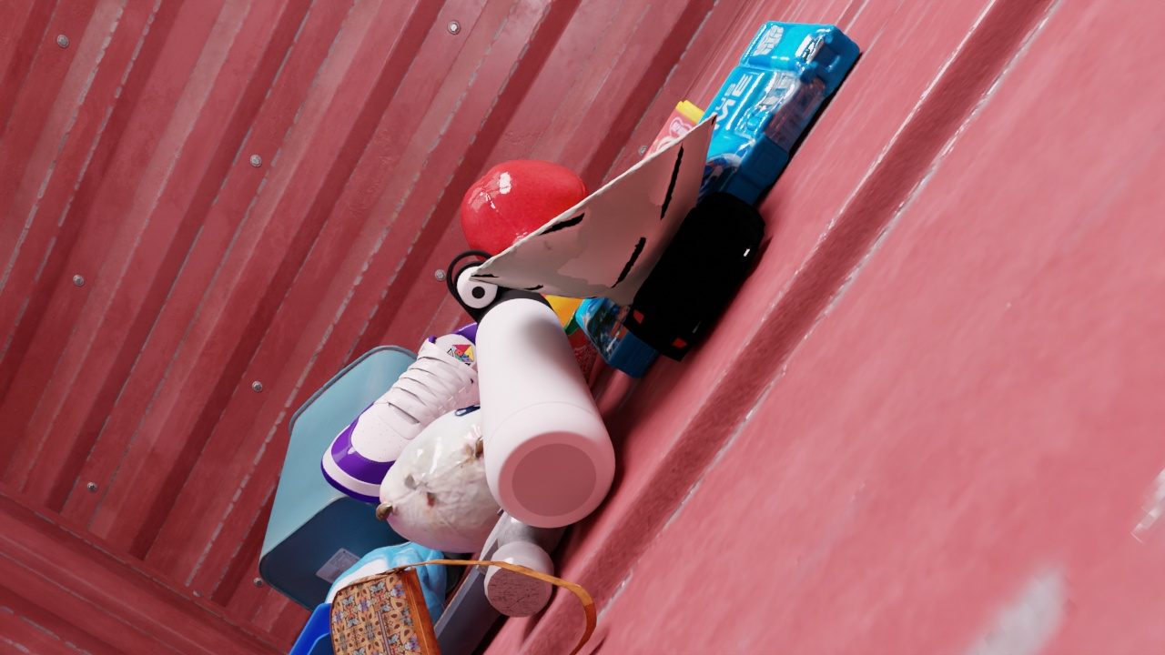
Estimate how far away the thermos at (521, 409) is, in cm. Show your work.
Edges: (479, 262), (531, 525)
Real size across the view ~ 16.9 cm
Size in the image = sqrt((531 - 479)**2 + (525 - 262)**2) = 268 px
Focal length ~ 840 px
Depth = focal length * real size / size in the image = 840 * 16.9 / 268 = 53.0 cm
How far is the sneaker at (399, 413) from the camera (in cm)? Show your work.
Edges: (477, 325), (330, 484)
Real size across the view ~ 20.2 cm
Size in the image = sqrt((477 - 330)**2 + (484 - 325)**2) = 217 px
Depth = focal length * real size / size in the image = 840 * 20.2 / 217 = 78.2 cm
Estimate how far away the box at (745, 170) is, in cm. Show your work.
Edges: (826, 24), (602, 359)
Real size across the view ~ 28.4 cm
Size in the image = sqrt((826 - 602)**2 + (359 - 24)**2) = 403 px
Depth = focal length * real size / size in the image = 840 * 28.4 / 403 = 59.2 cm
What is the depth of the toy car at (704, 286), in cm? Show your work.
Edges: (746, 202), (651, 347)
Real size across the view ~ 9.4 cm
Size in the image = sqrt((746 - 651)**2 + (347 - 202)**2) = 173 px
Depth = focal length * real size / size in the image = 840 * 9.4 / 173 = 45.6 cm
